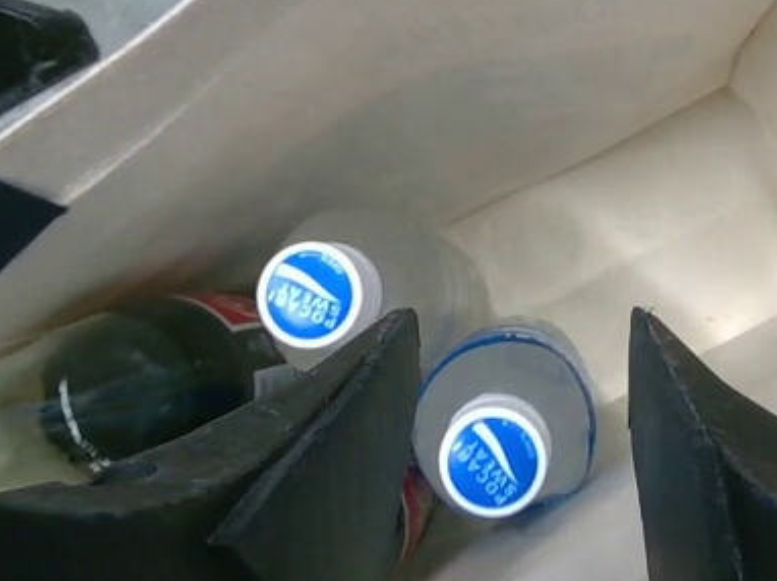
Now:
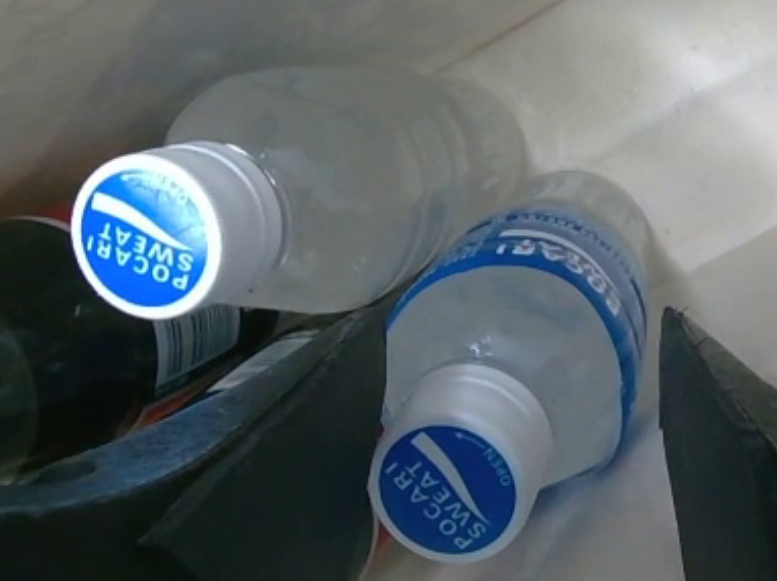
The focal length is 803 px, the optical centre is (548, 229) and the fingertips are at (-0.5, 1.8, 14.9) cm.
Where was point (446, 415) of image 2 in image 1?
[495, 411]
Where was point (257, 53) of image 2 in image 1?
[320, 202]
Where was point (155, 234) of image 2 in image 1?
[318, 291]
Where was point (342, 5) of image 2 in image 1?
[380, 175]
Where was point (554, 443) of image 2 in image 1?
[552, 454]
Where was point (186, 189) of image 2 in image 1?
[342, 264]
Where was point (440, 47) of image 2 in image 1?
[433, 213]
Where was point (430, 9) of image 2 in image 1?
[436, 183]
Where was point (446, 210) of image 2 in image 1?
[453, 325]
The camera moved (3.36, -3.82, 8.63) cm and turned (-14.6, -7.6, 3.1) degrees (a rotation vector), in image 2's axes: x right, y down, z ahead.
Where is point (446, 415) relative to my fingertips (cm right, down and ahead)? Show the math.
In image 1: (495, 411)
Lens distortion: small
Corrected for the turn = (495, 411) rotated by (14.6, 7.6, -3.1) degrees = (606, 203)
Disparity in y = 203 − 415 = -212 px
Pixels from centre = 203 − 229 = -26 px
Depth = (focal length × move down − pixels from centre × move ahead) / disparity = (803 × (-3.82) − (-26) × 8.63) / (-212) = (-3067.46 − (-224.38)) / (-212) = -2843.08 / (-212) = 13.4 cm
Right of the camera = (x − centre x) × depth / focal length = (446 − 548) × 13.4 / 803 = -1.7 cm
Down from the camera = (y − centre y) × depth / focal length = (415 − 229) × 13.4 / 803 = 3.1 cm
Offset = (right, down, depth) − fingertips = (-1.7, 3.1, 13.4) − (-0.5, 1.8, 14.9) = (-1.2, 1.3, -1.5) cm
Between the fingers? yes
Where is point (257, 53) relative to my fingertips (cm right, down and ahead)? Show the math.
In image 1: (320, 202)
Lens distortion: small
Corrected for the turn = (320, 202) rotated by (14.6, 7.6, -3.1) degrees = (419, 4)
Disparity in x = 419 − 257 = 162 px
Pixels from centre = 419 − 548 = -129 px
Depth = (focal length × move right − pixels from centre × move ahead) / disparity = (803 × 3.36 − (-129) × 8.63) / 162 = (2698.08 − (-1113.27)) / 162 = 3811.35 / 162 = 23.5 cm
Right of the camera = (x − centre x) × depth / focal length = (257 − 548) × 23.5 / 803 = -8.5 cm
Down from the camera = (y − centre y) × depth / focal length = (53 − 229) × 23.5 / 803 = -5.2 cm
Offset = (right, down, depth) − fingertips = (-8.5, -5.2, 23.5) − (-0.5, 1.8, 14.9) = (-8.0, -7.0, 8.6) cm
Between the fingers? no
